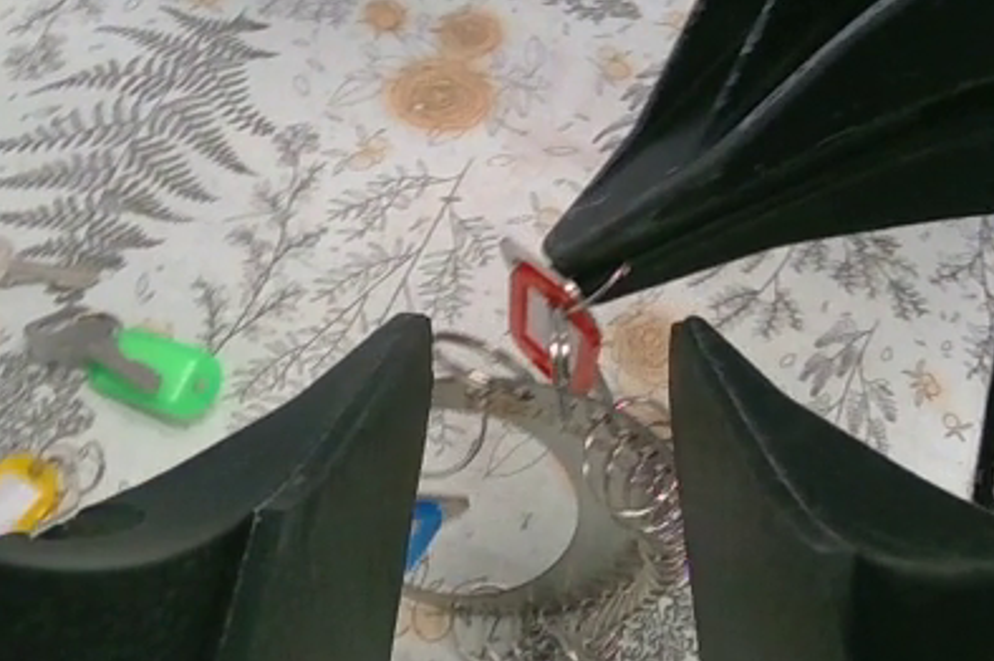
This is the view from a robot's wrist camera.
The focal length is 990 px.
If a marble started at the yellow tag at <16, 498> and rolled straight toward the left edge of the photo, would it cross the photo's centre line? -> No
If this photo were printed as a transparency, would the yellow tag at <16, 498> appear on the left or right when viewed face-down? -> Right
